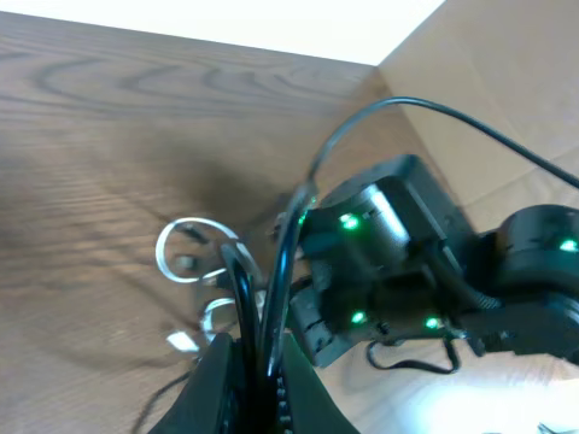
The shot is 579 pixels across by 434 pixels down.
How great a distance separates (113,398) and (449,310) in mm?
278

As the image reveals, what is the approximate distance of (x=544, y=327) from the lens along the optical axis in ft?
0.670

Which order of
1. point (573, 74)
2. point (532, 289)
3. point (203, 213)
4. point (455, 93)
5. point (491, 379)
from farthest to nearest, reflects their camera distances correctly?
point (455, 93)
point (573, 74)
point (491, 379)
point (203, 213)
point (532, 289)

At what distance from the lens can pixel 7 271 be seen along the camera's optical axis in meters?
0.316

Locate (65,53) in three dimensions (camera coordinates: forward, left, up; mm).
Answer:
(458, 276, 202)

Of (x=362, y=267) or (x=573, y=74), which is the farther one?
(x=573, y=74)

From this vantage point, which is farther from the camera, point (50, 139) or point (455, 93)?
point (455, 93)

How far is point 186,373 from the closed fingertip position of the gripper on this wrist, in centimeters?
31.6

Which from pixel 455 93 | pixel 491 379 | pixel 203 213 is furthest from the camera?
pixel 455 93

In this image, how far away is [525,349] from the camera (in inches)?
8.44

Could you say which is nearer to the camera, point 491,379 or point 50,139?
point 50,139

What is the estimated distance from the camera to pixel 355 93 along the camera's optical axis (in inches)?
34.95

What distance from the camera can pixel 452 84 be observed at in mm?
888

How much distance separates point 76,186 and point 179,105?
0.202 m

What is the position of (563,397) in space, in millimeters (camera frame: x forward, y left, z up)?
(799, -531, -351)

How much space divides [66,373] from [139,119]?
30.6cm

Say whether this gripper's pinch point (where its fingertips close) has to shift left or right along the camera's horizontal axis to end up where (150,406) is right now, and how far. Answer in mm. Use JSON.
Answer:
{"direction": "left", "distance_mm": 116}

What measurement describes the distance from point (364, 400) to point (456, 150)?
0.625 meters

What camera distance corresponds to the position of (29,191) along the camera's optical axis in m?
0.358

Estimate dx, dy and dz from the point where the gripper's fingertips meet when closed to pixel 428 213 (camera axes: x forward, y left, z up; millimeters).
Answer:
(135, -88, 36)

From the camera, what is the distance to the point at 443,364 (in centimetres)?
62.1

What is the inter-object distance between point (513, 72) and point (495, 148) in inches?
5.96

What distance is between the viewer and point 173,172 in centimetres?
47.5

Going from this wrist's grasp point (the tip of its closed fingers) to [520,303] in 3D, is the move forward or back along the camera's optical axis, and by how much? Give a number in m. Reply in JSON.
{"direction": "forward", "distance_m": 0.113}

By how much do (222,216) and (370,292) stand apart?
10.22 inches

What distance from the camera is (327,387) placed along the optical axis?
469mm

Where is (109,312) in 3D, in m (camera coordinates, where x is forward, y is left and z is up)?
(0.354, 0.169, -0.090)
